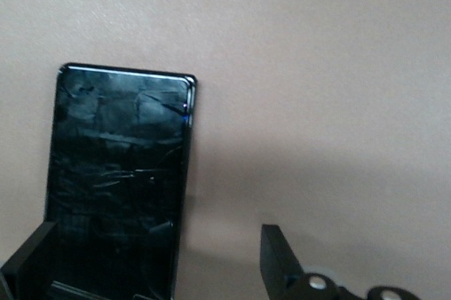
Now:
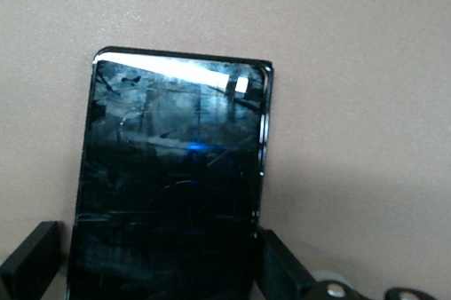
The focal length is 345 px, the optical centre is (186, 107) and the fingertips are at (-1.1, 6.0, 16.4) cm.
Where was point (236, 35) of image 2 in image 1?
[168, 51]
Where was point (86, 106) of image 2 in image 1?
[53, 109]
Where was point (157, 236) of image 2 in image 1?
[107, 210]
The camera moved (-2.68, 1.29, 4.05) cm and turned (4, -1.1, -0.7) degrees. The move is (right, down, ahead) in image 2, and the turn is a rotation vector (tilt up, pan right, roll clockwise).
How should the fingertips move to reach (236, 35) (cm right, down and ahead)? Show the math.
Same point in image 1: (168, 51)
Lens distortion: small
Without the rotation = (168, 51) rotated by (-4, 1.1, 0.7) degrees = (175, 75)
Parallax in x = 175 − 236 = -61 px
Pixels from centre = 175 − 186 = -11 px
Depth = (focal length × move right − pixels from centre × move ahead) / parallax = (345 × (-2.68) − (-11) × 4.05) / (-61) = (-924.6 − (-44.55)) / (-61) = -880.05 / (-61) = 14.4 cm
Right of the camera = (x − centre x) × depth / focal length = (236 − 186) × 14.4 / 345 = 2.1 cm
Down from the camera = (y − centre y) × depth / focal length = (35 − 107) × 14.4 / 345 = -3.0 cm
Offset = (right, down, depth) − fingertips = (2.1, -3.0, 14.4) − (-1.1, 6.0, 16.4) = (3.2, -9.0, -2.0) cm
If I closed now, would that point be between the fingertips? no
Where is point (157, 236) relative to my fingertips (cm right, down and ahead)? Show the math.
Same point in image 1: (107, 210)
Lens distortion: small
Without the rotation = (107, 210) rotated by (-4, 1.1, 0.7) degrees = (111, 235)
Parallax in x = 111 − 157 = -46 px
Pixels from centre = 111 − 186 = -75 px
Depth = (focal length × move right − pixels from centre × move ahead) / parallax = (345 × (-2.68) − (-75) × 4.05) / (-46) = (-924.6 − (-303.75)) / (-46) = -620.85 / (-46) = 13.5 cm
Right of the camera = (x − centre x) × depth / focal length = (157 − 186) × 13.5 / 345 = -1.1 cm
Down from the camera = (y − centre y) × depth / focal length = (236 − 107) × 13.5 / 345 = 5.0 cm
Offset = (right, down, depth) − fingertips = (-1.1, 5.0, 13.5) − (-1.1, 6.0, 16.4) = (0.0, -1.0, -2.9) cm
If I closed now, would that point be between the fingertips? maybe
